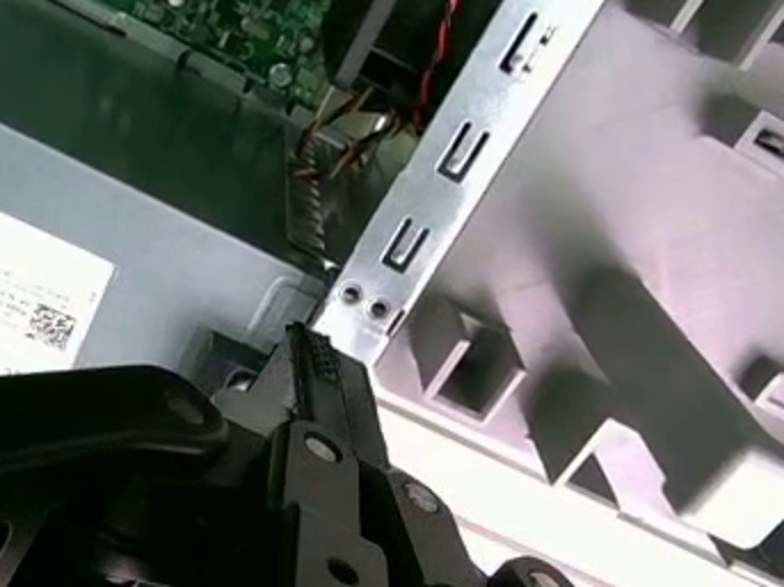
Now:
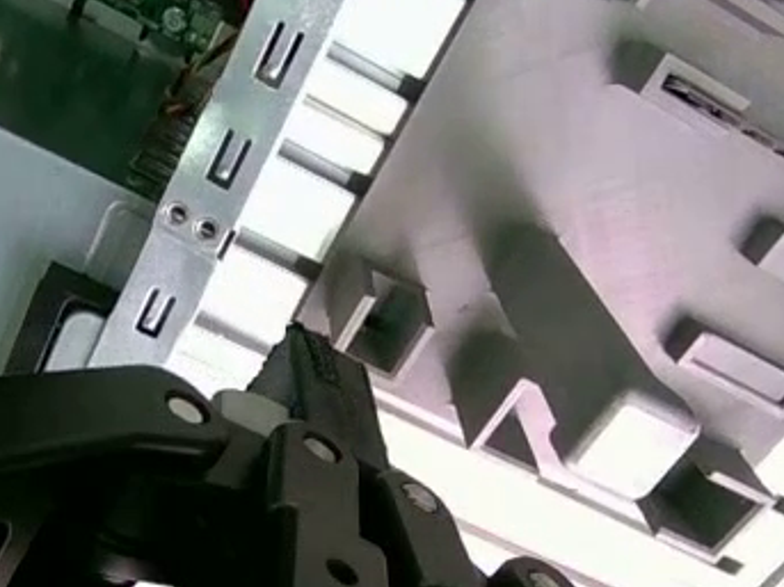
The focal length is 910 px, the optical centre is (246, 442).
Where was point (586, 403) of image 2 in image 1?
[696, 455]
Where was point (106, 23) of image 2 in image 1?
[209, 76]
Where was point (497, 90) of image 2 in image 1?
[588, 141]
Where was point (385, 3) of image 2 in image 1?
hidden
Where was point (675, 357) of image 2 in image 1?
[751, 396]
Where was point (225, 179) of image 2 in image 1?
[400, 263]
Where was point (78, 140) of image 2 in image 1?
[236, 214]
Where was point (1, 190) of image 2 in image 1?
[171, 267]
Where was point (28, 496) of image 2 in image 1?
on the gripper
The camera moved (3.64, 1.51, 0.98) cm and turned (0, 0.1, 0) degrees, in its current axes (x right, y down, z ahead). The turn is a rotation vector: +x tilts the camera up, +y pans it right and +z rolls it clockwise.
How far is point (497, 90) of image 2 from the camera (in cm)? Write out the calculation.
Same point in image 1: (588, 141)
Lens distortion: small
With the camera's turn undone = (588, 141) rotated by (0, -0.1, 0) degrees = (586, 141)
Parallax in x = 586 - 497 = 89 px
Pixels from centre = 586 - 246 = 340 px
Depth = (focal length · move right - pixels from centre · move ahead) / parallax = (910 · 3.64 - 340 · 0.98) / 89 = (3312.4 - 333.2) / 89 = 2979.2 / 89 = 33.5 cm
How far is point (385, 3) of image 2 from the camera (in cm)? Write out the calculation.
Same point in image 1: hidden, so can't triangulate
Depth by eye ≈ 31.7 cm
